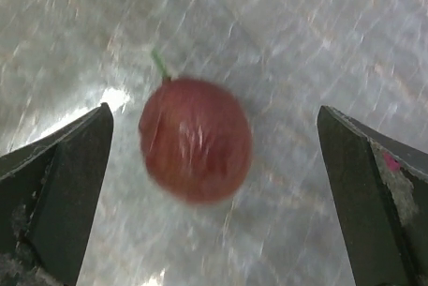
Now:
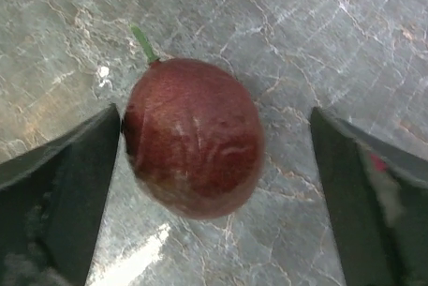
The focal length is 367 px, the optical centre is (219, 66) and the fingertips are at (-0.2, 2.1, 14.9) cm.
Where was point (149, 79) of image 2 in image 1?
[162, 91]
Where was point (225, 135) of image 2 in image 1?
[220, 134]
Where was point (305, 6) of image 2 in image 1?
[295, 43]
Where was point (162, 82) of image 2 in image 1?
[172, 93]
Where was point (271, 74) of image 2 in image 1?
[265, 98]
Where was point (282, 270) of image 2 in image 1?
[270, 267]
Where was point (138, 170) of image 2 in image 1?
[149, 163]
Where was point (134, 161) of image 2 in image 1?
[146, 156]
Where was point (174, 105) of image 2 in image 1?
[181, 110]
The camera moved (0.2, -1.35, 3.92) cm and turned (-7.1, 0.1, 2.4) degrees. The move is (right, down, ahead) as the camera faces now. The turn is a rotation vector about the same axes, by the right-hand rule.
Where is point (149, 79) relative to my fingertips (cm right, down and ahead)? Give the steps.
Same point in image 1: (162, 91)
Lens distortion: small
With the camera's turn undone = (162, 91) rotated by (7.1, -0.1, -2.4) degrees = (162, 48)
Parallax in y = 48 - 79 = -31 px
Pixels from centre = 48 - 66 = -18 px
Depth = (focal length * move down - pixels from centre * move ahead) / parallax = (367 * (-1.35) - (-18) * 3.92) / (-31) = (-495.45 - (-70.56)) / (-31) = -424.89 / (-31) = 13.7 cm
Right of the camera = (x - centre x) * depth / focal length = (149 - 219) * 13.7 / 367 = -2.6 cm
Down from the camera = (y - centre y) * depth / focal length = (79 - 66) * 13.7 / 367 = 0.5 cm
Offset = (right, down, depth) - fingertips = (-2.6, 0.5, 13.7) - (-0.2, 2.1, 14.9) = (-2.4, -1.6, -1.2) cm
Between the fingers? no
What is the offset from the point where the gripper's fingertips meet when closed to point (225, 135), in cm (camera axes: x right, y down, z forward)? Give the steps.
Same point in image 1: (220, 134)
Lens distortion: small
With the camera's turn undone = (220, 134) rotated by (7.1, -0.1, -2.4) degrees = (221, 88)
Parallax in y = 88 - 135 = -47 px
Pixels from centre = 88 - 66 = 22 px
Depth = (focal length * move down - pixels from centre * move ahead) / parallax = (367 * (-1.35) - 22 * 3.92) / (-47) = (-495.45 - 86.24) / (-47) = -581.69 / (-47) = 12.4 cm
Right of the camera = (x - centre x) * depth / focal length = (225 - 219) * 12.4 / 367 = 0.2 cm
Down from the camera = (y - centre y) * depth / focal length = (135 - 66) * 12.4 / 367 = 2.3 cm
Offset = (right, down, depth) - fingertips = (0.2, 2.3, 12.4) - (-0.2, 2.1, 14.9) = (0.4, 0.2, -2.5) cm
Between the fingers? maybe
